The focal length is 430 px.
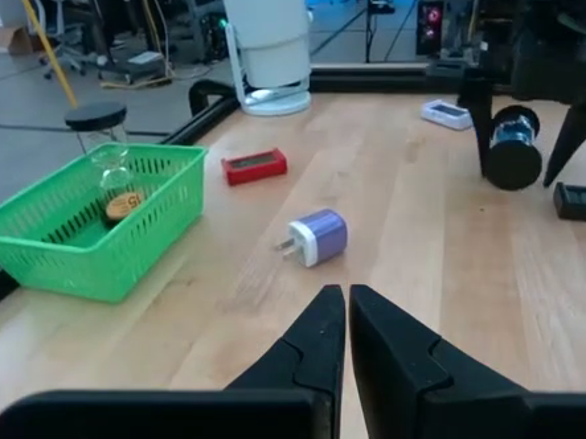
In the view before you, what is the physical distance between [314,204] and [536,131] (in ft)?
0.668

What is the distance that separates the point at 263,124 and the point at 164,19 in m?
3.887

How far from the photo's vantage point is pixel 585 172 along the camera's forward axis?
15.25 inches

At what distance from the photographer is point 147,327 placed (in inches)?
10.84

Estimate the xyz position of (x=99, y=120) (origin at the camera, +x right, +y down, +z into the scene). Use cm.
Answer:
(-14.5, -7.4, 32.5)

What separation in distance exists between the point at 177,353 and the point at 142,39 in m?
4.413

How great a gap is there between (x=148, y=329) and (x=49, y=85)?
478.2 centimetres

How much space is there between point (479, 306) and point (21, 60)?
6.362 metres

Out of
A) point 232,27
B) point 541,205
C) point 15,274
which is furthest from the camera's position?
point 232,27

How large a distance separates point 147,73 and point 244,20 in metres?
3.637

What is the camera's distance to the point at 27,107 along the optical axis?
365.5 centimetres

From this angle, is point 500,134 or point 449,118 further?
point 449,118

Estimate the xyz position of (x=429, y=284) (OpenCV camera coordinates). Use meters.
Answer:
(0.091, 0.044, 0.283)

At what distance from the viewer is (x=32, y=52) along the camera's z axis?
5328 mm

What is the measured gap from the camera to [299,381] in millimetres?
60

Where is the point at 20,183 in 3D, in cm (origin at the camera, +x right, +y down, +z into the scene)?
(-153.9, -20.5, 243.7)

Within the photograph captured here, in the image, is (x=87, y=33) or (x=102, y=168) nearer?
(x=102, y=168)

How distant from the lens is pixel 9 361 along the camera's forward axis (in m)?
0.261

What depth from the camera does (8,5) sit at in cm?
535.0

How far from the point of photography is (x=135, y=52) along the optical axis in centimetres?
403.2

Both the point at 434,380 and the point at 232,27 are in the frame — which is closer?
the point at 434,380

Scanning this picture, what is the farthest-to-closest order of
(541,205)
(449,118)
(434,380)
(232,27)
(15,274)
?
1. (232,27)
2. (449,118)
3. (541,205)
4. (15,274)
5. (434,380)

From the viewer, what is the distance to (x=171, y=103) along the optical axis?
11.159ft
